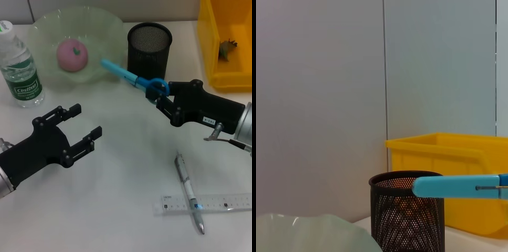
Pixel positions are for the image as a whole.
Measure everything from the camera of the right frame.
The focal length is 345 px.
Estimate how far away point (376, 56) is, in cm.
56.7
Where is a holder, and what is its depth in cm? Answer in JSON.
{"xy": [407, 212], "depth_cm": 33.8}
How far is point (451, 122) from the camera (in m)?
0.746
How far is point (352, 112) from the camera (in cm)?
53.4
